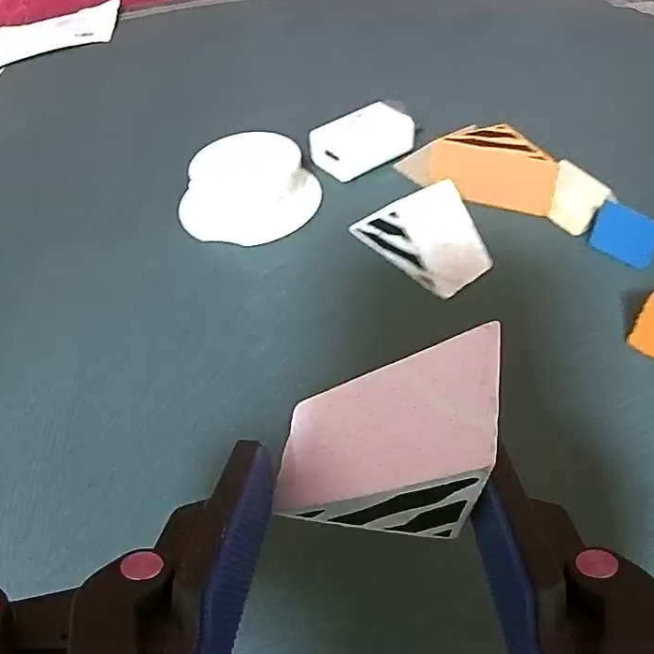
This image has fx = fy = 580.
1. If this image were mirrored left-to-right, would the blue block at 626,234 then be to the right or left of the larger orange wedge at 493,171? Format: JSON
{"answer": "left"}
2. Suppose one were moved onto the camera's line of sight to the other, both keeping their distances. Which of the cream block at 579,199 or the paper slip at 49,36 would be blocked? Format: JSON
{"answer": "the paper slip"}
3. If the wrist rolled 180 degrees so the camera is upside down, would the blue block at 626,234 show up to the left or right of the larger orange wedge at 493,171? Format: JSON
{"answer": "left"}
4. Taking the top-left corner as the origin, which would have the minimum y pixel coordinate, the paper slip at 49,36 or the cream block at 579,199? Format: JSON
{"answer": "the paper slip"}
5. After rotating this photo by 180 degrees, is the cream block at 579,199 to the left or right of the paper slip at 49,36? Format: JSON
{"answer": "left"}
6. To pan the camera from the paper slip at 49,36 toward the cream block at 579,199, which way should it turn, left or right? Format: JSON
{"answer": "right"}
